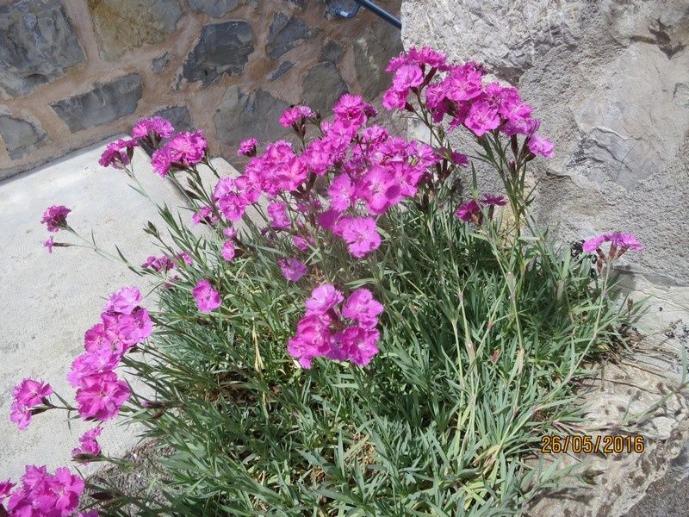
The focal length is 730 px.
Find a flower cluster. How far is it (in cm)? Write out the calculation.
Pixel: (462, 97)
Edge pixels: (387, 66), (551, 144)
Span in the image = sqrt((551 - 387)^2 + (144 - 66)^2) = 182 px
Physical span ≈ 13.6 cm
Depth = focal length * physical span / span in the image = 730 * 13.6 / 182 = 54.5 cm
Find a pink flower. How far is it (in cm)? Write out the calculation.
Pixel: (101, 396)
Edge pixels: (77, 410), (126, 383)
Span in the image = sqrt((126 - 77)^2 + (410 - 383)^2) = 56 px
Physical span ≈ 3.6 cm
Depth = focal length * physical span / span in the image = 730 * 3.6 / 56 = 46.9 cm
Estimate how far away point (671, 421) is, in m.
0.590
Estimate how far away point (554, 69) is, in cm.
67.2
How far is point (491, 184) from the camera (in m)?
0.795
